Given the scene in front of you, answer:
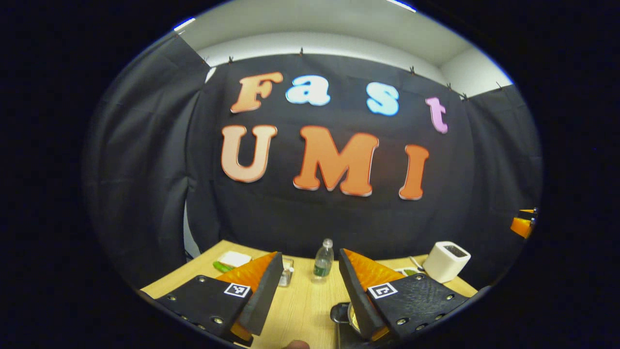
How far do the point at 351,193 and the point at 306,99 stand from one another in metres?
0.40

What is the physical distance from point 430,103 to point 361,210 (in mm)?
602

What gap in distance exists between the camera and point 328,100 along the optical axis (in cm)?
48.0

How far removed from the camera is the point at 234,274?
0.251 ft

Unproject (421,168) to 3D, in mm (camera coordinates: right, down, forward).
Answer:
(412, -32, 465)

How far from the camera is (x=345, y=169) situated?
0.50 meters

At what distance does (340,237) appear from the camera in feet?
1.71

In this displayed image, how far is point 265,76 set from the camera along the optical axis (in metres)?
0.48

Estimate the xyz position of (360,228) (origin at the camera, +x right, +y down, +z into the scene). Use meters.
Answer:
(0.184, 0.213, 0.510)

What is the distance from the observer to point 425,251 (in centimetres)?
50.7

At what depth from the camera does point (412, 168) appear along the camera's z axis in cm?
47.0

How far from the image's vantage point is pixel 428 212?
48.4 cm

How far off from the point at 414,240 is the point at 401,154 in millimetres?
421

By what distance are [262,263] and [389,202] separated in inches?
20.02

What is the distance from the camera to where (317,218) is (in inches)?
20.50

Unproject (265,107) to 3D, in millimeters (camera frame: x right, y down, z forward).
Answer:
(-162, -286, 501)

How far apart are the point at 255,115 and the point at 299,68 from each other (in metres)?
0.28

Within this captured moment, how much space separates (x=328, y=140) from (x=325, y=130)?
0.04 metres
